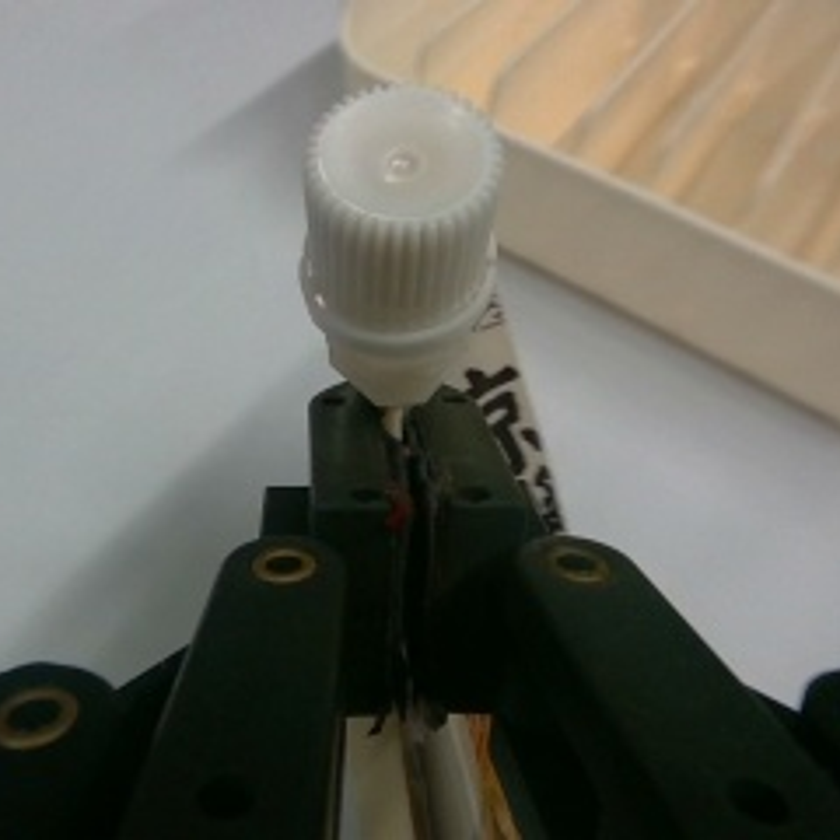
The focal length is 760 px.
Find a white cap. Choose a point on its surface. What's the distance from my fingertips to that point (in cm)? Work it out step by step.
Where the fingertips would meet: pixel (380, 470), depth ≈ 11.4 cm
White cap: pixel (404, 148), depth ≈ 8.1 cm
Ahead = object depth − fingertip depth = 8.1 − 11.4 = -3.3 cm
Right of the fingertips ≈ 0.0 cm
Down from the fingertips ≈ -3.6 cm
Straight-line distance = √(ahead² + right² + down²) = √((-3.3)² + 0.0² + (-3.6)²) = 4.9 cm
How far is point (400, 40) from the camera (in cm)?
26.3
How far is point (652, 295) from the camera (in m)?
0.23
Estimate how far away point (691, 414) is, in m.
0.23
